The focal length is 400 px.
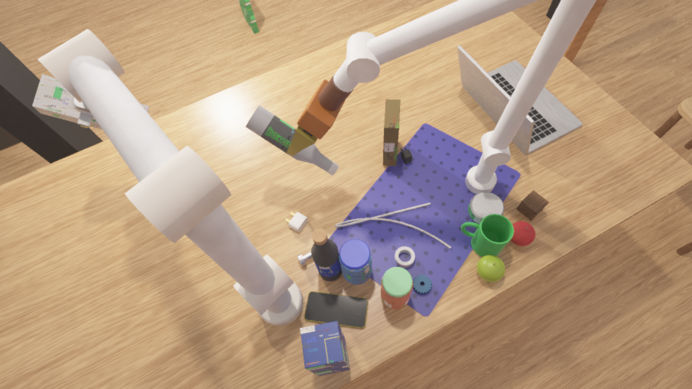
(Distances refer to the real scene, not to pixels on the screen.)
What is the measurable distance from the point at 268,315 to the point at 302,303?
0.273 feet

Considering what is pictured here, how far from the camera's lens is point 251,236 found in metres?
1.059

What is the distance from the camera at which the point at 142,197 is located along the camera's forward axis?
45.2 cm

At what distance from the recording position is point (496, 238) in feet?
3.296

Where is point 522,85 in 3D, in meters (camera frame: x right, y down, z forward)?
(0.330, -0.204, 0.743)

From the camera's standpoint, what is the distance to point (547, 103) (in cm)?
118.5

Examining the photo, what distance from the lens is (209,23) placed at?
7.871 ft

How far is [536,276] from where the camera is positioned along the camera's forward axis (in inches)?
61.37

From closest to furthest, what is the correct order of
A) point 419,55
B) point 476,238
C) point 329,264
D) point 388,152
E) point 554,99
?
point 329,264, point 476,238, point 388,152, point 554,99, point 419,55

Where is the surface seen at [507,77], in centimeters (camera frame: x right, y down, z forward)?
(50.6, -36.6, 124.3)

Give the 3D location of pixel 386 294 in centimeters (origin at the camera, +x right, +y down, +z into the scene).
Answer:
(8.7, 21.5, 85.6)

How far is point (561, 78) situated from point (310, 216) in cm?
89.1

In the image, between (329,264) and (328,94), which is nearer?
(328,94)

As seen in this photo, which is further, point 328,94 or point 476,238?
point 476,238

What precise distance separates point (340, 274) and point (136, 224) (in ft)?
1.930

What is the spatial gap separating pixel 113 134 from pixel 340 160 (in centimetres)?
68.5

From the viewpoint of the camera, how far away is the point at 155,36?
7.795 feet

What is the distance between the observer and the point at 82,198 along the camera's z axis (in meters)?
1.151

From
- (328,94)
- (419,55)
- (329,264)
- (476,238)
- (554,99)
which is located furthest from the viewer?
(419,55)

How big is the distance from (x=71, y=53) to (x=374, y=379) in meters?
1.307

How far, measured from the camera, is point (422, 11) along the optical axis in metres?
1.428

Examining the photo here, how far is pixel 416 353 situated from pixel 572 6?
122.7 cm

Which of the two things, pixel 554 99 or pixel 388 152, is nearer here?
pixel 388 152
